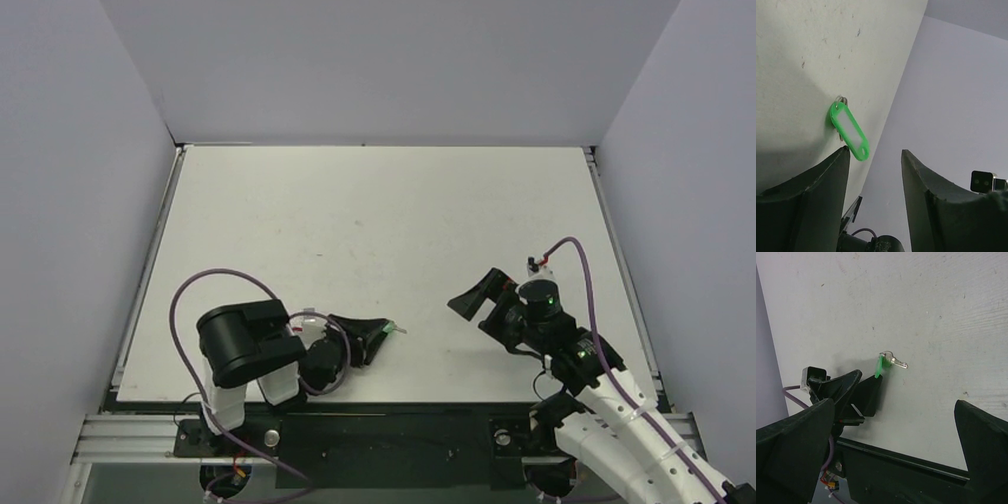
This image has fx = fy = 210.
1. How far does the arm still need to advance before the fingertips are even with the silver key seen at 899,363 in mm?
145 millimeters forward.
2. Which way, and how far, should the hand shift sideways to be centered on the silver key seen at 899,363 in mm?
Probably 4 millimeters right.
